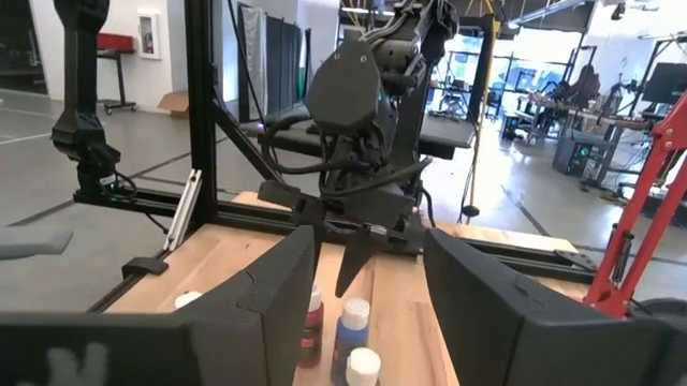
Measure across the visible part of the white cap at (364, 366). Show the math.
Physical size ≈ 2.7 cm
Edges: (347, 366), (380, 366)
Size in the image = 380 − 347 = 33 px
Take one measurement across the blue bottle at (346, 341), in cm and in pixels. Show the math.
Physical size ≈ 3.2 cm
Edges: (335, 340), (367, 344)
Size in the image = √((367 − 335)² + (344 − 340)²) = 32 px
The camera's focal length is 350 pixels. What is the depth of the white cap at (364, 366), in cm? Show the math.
Distance from the camera = focal length × physical size / size in the image = 350 × 2.7 / 33 = 28.6 cm
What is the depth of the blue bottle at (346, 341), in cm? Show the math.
Distance from the camera = focal length × physical size / size in the image = 350 × 3.2 / 32 = 35.0 cm
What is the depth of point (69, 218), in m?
2.294
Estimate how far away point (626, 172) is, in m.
4.080
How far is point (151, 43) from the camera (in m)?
5.074
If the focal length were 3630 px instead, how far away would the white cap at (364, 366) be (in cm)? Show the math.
Distance from the camera = focal length × physical size / size in the image = 3630 × 2.7 / 33 = 297.0 cm
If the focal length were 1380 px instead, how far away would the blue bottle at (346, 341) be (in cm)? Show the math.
Distance from the camera = focal length × physical size / size in the image = 1380 × 3.2 / 32 = 138.0 cm
